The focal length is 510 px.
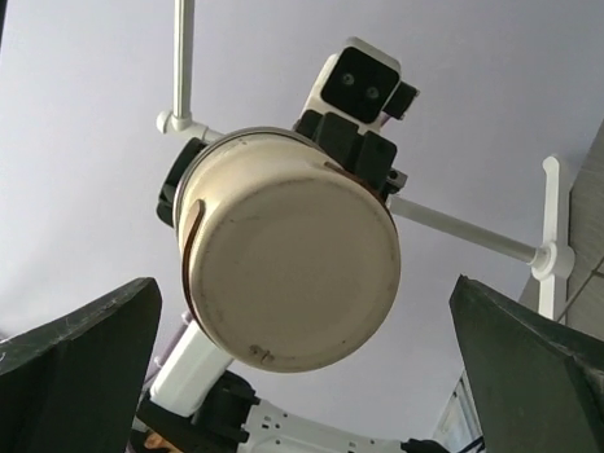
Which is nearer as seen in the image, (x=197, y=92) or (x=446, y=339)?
(x=197, y=92)

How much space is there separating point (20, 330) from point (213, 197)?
102.9 cm

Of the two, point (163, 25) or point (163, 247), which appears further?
point (163, 247)

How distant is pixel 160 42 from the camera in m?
0.823

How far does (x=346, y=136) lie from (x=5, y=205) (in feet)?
2.824

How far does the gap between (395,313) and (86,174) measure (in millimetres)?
600

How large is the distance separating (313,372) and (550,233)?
484 millimetres

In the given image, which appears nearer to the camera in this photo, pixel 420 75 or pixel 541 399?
pixel 541 399

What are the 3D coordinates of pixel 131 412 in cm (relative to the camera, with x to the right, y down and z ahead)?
(-4.2, 4.6, 12.7)

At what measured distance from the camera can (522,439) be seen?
0.100m

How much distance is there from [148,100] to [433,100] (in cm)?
46.6

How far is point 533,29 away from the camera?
0.748 m

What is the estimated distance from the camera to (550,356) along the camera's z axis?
0.088 metres

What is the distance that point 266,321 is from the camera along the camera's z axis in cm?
15.2

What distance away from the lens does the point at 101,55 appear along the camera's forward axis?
2.763 ft

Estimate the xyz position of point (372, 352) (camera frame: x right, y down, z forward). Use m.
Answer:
(0.129, 0.229, 0.922)

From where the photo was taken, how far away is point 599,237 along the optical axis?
621 mm

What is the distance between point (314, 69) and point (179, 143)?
0.258 m

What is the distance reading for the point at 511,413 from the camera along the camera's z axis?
105mm

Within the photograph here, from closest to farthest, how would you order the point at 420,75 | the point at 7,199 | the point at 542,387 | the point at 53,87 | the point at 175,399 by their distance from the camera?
the point at 542,387 → the point at 175,399 → the point at 420,75 → the point at 53,87 → the point at 7,199

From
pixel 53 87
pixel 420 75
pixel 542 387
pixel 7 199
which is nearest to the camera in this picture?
pixel 542 387

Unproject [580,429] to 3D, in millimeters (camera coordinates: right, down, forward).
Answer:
(43, 32, 78)

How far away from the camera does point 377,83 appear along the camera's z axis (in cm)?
32.0
